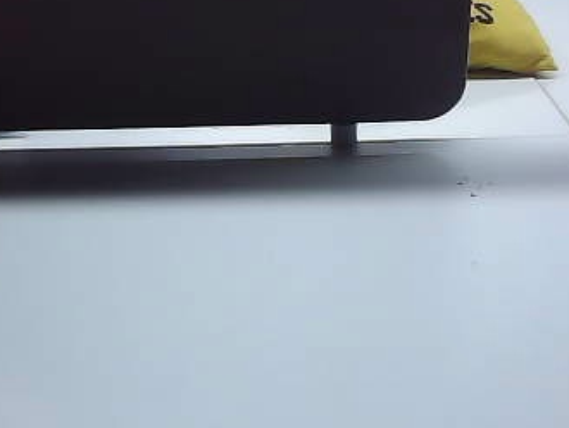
So how far away from us is point (547, 209) in this picture?
Around 0.553m.
what depth is point (88, 23) at
0.630m, roughly.
distance from camera to point (287, 270)?
Close to 0.491m.
With point (495, 385) as zero, what's the depth of point (56, 218)?
0.203m, approximately.
Point (35, 126) — depth?
Somewhere near 0.673m.
